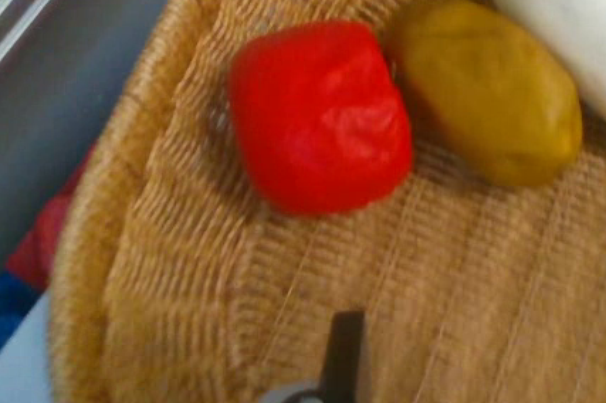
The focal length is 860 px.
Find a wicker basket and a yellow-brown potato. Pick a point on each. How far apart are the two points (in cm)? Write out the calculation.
Wicker basket: at (559, 324), depth: about 35.0 cm
Yellow-brown potato: at (484, 87), depth: about 32.9 cm
Gap across the image: about 10.0 cm
Depth gap = 35.0 - 32.9 = 2.1 cm
Straight-line distance = sqrt(gap across the image^2 + depth gap^2) = sqrt(10.0^2 + 2.1^2) = 10.2 cm
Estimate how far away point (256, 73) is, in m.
0.298
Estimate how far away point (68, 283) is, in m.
0.290
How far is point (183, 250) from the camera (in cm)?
33.8
